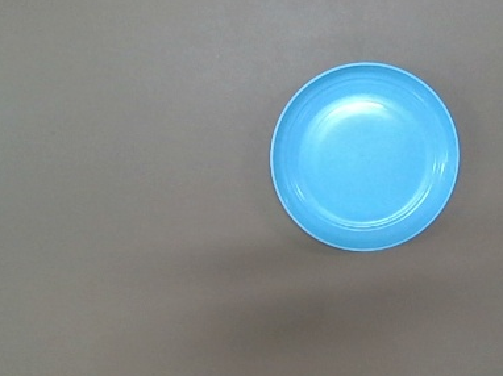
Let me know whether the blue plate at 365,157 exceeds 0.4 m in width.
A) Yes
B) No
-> B
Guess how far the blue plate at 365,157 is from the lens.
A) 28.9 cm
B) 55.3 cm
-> B
